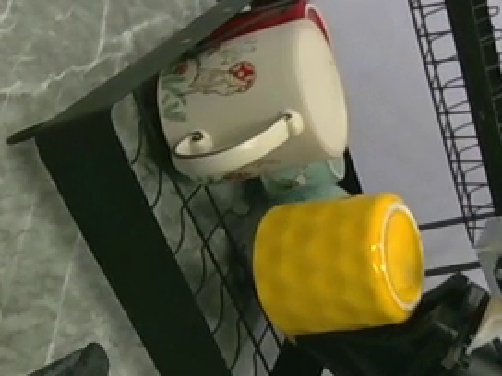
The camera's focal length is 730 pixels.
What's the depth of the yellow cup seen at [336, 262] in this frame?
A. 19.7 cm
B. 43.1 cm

B

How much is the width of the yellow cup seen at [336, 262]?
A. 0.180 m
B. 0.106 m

B

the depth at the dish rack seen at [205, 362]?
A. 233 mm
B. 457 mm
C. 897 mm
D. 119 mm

B

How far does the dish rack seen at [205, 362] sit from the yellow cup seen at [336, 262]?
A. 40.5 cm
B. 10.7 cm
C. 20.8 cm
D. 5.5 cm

B

